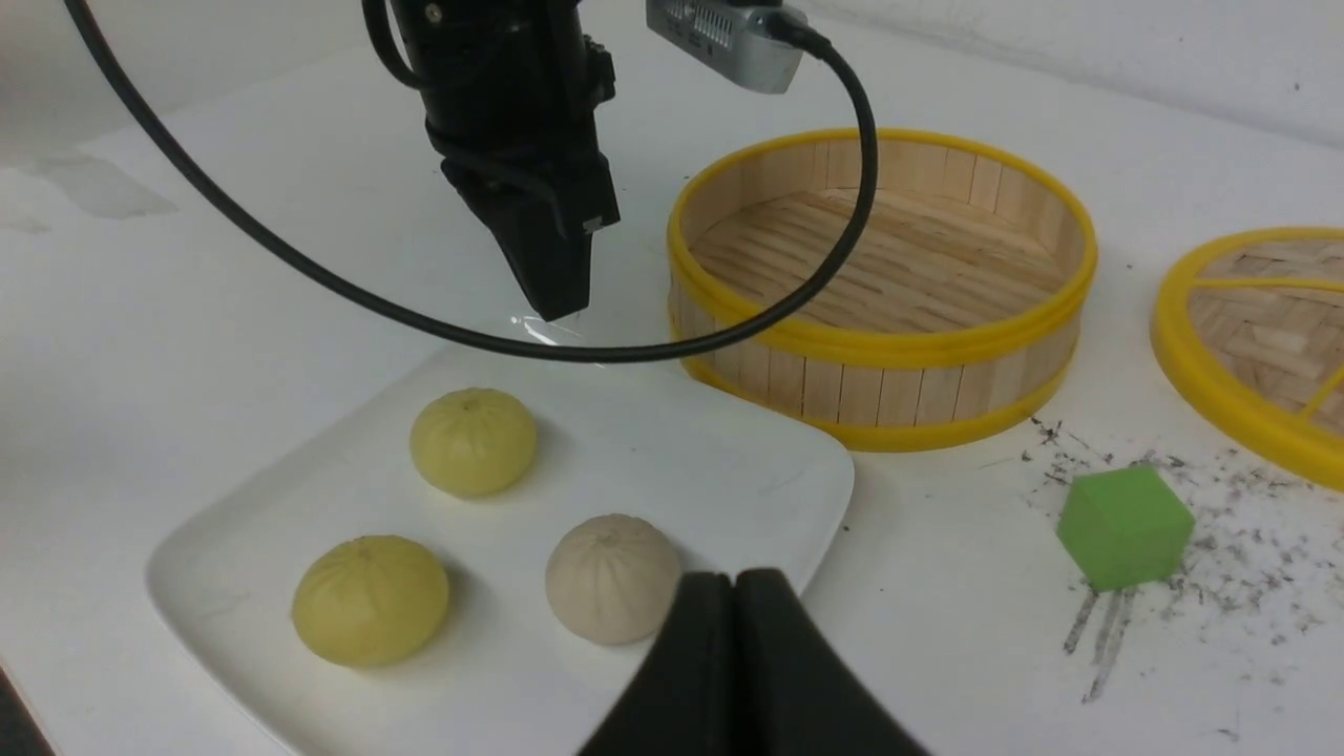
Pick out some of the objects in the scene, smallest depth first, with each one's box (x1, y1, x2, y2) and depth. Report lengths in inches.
beige round potato: [291, 536, 449, 668], 13.7 in
beige round potato: [545, 514, 681, 645], 13.7 in
green block: [1057, 466, 1195, 592], 14.4 in
beige round potato: [410, 387, 538, 499], 16.2 in
white tray: [147, 349, 854, 756], 16.9 in
round bamboo steamer basket: [1151, 228, 1344, 490], 18.8 in
round bamboo steamer basket: [668, 129, 1097, 452], 19.2 in

